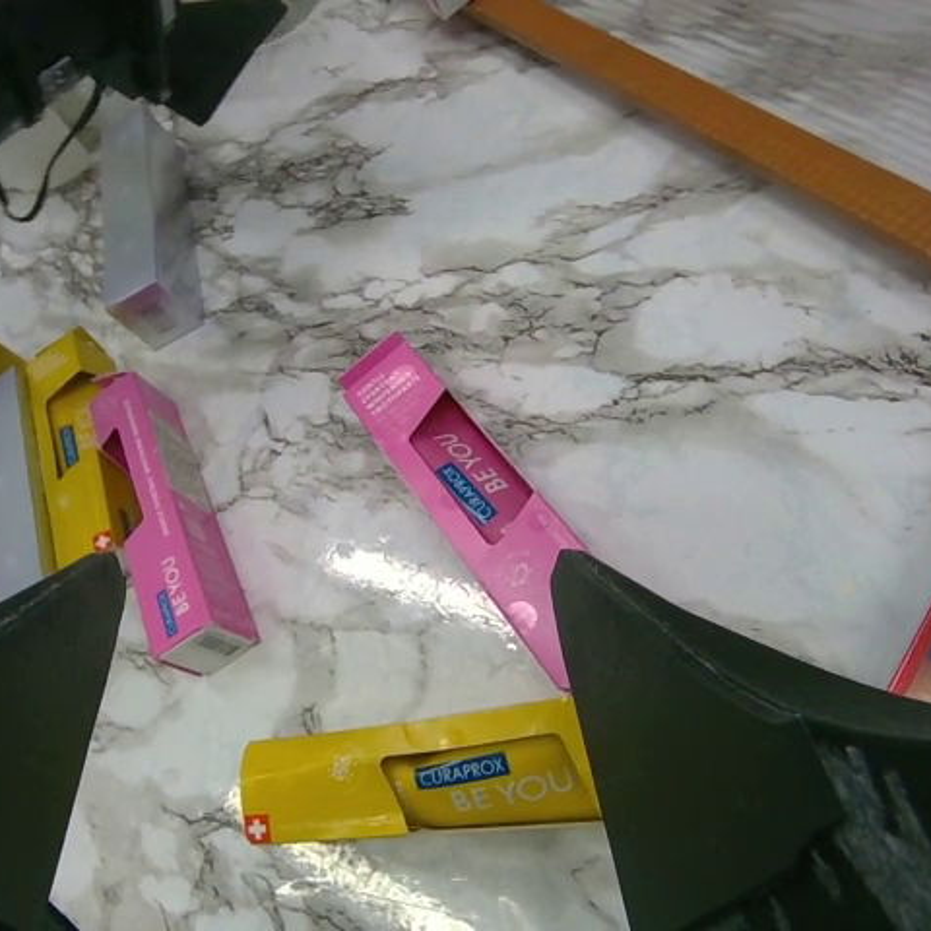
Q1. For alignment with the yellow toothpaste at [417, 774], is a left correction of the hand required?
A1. no

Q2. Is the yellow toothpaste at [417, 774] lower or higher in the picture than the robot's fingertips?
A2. lower

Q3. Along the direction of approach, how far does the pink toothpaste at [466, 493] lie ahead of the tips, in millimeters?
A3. 98 mm

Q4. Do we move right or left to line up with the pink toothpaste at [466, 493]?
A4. right

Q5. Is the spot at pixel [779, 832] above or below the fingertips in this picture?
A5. below

